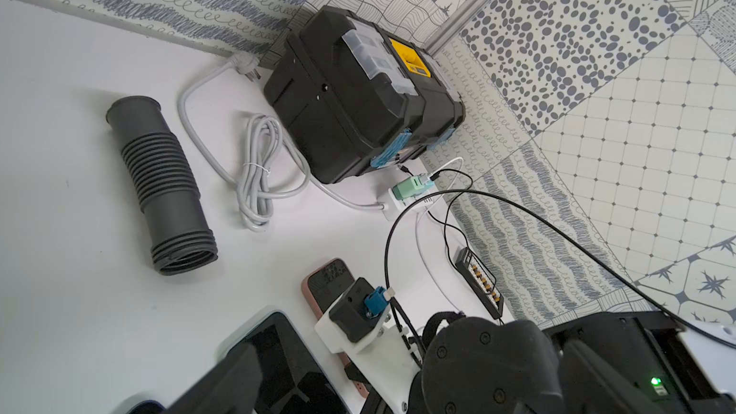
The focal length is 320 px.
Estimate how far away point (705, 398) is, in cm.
20.8
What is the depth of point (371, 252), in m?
0.49
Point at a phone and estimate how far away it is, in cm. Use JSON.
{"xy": [331, 280], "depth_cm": 38.7}
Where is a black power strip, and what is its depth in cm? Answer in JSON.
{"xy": [480, 280], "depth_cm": 67.9}
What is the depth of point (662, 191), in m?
0.63
